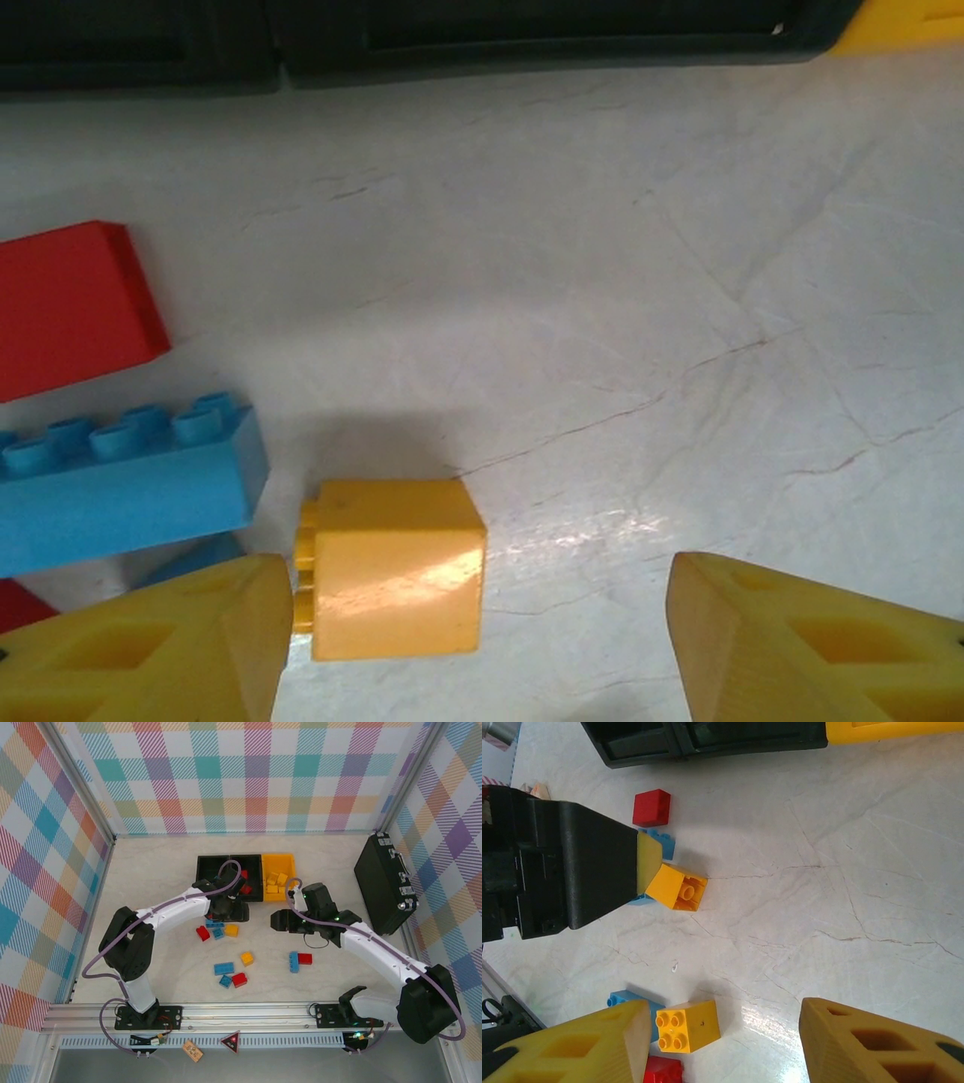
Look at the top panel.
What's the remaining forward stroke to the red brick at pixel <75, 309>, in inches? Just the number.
1.9
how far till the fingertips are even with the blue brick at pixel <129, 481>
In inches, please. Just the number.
1.1
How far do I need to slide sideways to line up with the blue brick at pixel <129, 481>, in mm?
left: 69
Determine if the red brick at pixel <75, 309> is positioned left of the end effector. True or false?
true
